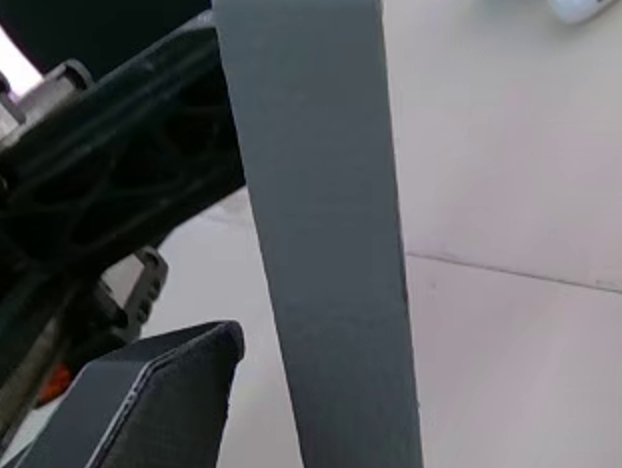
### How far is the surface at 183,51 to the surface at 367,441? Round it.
Approx. 7 cm.

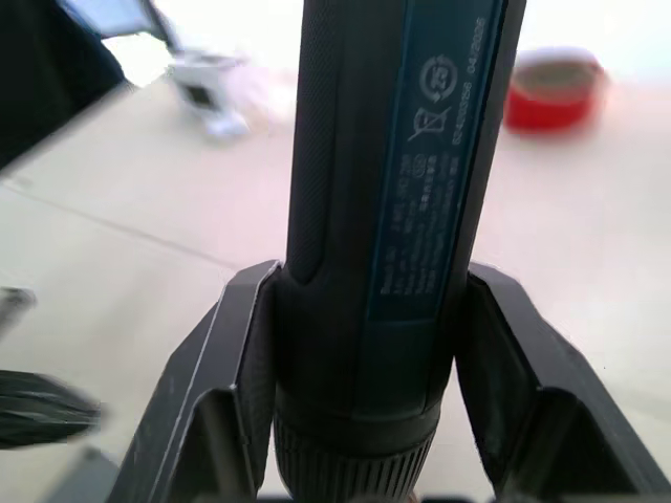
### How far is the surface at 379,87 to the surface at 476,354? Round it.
Approx. 5 cm.

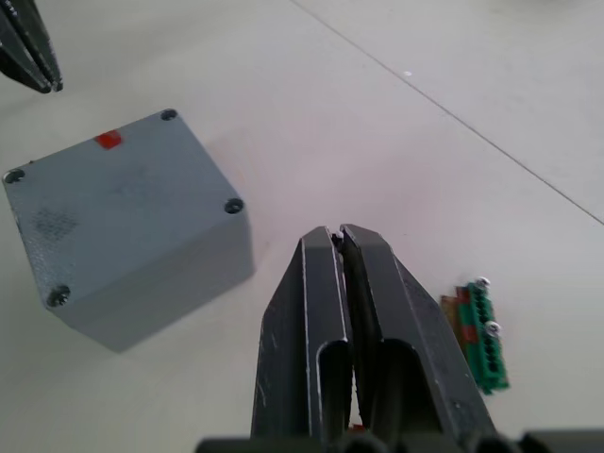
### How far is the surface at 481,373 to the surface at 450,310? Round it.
Approx. 3 cm.

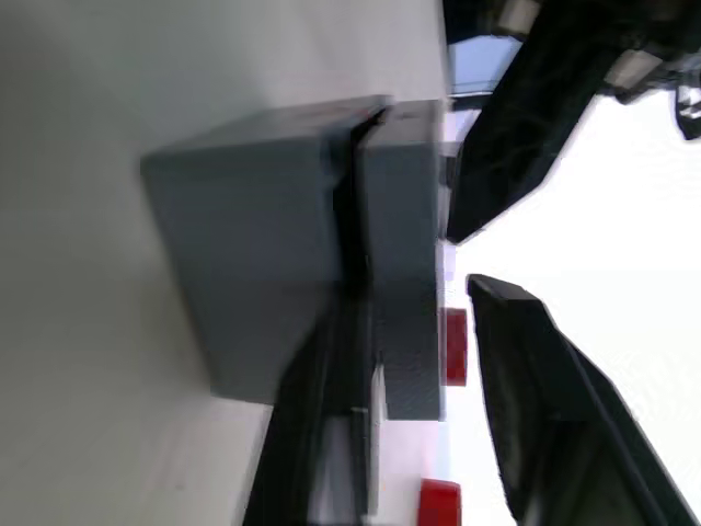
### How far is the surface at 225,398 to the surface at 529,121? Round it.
Approx. 12 cm.

